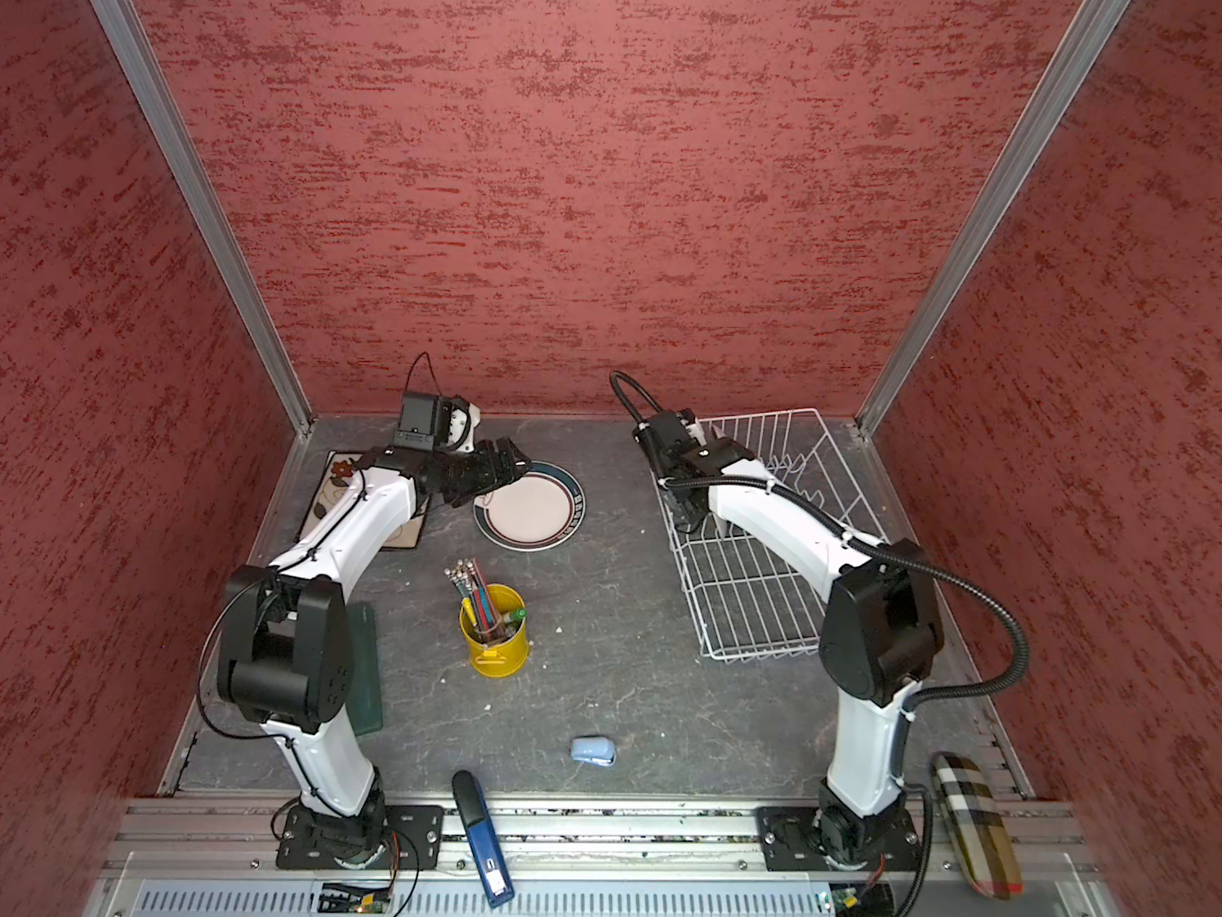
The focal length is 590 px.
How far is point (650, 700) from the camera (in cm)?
87.4
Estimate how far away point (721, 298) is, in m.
1.055
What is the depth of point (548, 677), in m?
0.894
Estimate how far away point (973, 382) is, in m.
0.984
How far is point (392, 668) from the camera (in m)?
0.901
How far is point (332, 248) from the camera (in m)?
0.986
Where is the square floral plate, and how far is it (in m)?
(409, 534), 1.025 m
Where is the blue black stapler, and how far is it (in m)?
(465, 783), 0.746 m
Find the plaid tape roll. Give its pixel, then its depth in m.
(981, 833), 0.731 m
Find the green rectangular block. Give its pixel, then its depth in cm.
(363, 715), 83.9 cm
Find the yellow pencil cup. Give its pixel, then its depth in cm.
(497, 645), 80.3 cm
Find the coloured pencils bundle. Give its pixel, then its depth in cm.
(471, 584), 80.4 cm
